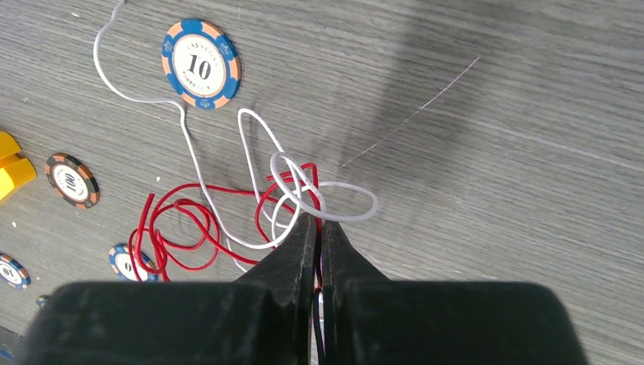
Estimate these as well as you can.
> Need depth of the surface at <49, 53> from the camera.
approximately 8in
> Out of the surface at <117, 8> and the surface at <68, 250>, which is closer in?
the surface at <117, 8>
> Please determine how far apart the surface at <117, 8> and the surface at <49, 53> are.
approximately 2in
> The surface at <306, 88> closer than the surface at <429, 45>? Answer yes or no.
no
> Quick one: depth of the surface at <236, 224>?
approximately 8in
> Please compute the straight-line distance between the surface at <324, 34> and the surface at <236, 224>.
approximately 5in
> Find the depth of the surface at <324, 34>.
approximately 6in
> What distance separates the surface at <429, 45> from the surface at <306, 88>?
approximately 2in
